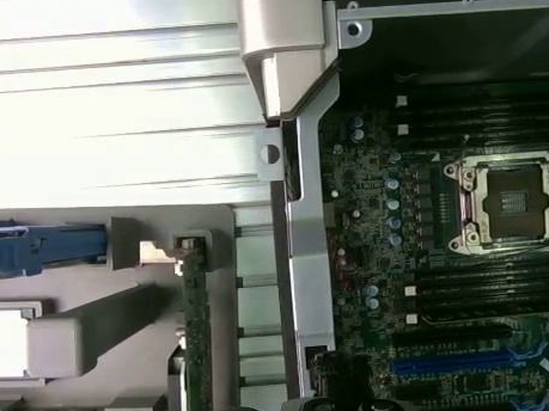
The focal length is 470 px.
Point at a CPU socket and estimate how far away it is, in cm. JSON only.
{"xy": [514, 194], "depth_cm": 34.9}
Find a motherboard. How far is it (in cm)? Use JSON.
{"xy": [512, 221], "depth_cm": 34.9}
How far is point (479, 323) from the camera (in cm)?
35.4
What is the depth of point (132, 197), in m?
0.369
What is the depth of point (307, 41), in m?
0.199
